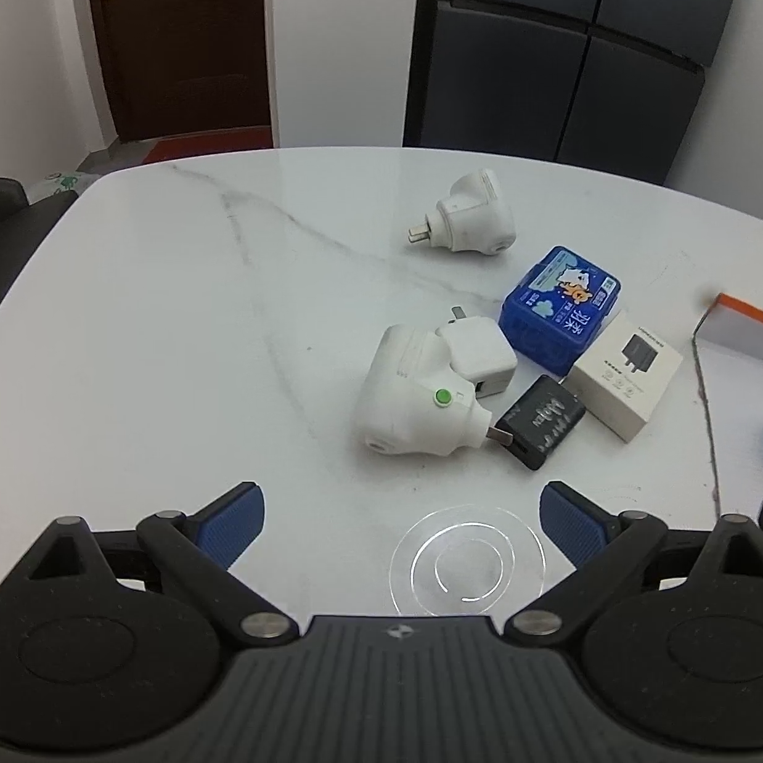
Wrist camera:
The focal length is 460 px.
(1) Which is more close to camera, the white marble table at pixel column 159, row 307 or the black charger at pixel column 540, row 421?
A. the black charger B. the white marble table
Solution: A. the black charger
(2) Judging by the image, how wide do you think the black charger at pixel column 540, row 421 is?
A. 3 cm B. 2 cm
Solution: A. 3 cm
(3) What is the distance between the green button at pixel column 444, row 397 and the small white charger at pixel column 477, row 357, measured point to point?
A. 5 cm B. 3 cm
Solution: A. 5 cm
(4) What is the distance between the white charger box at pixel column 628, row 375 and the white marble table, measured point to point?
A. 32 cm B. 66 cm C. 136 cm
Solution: A. 32 cm
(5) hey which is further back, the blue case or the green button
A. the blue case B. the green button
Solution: A. the blue case
